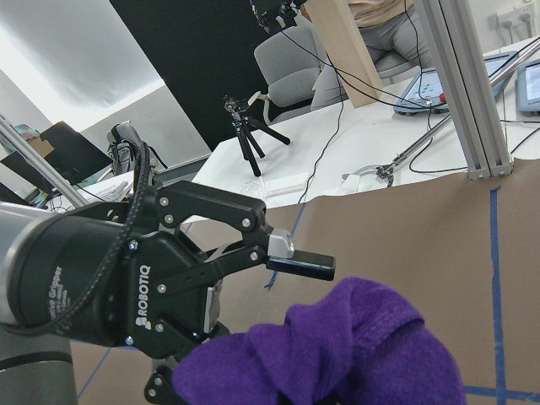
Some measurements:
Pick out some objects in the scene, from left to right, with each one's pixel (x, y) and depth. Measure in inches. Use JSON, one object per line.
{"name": "aluminum extrusion post", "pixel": [39, 163], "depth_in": 46.9}
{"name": "black mini tripod", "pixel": [241, 123], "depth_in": 53.8}
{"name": "grey office chair", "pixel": [290, 73], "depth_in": 95.1}
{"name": "grey office chair", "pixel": [392, 64], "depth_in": 62.6}
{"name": "aluminum extrusion post", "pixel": [451, 36], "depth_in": 21.2}
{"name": "white power outlet", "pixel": [507, 18], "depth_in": 83.4}

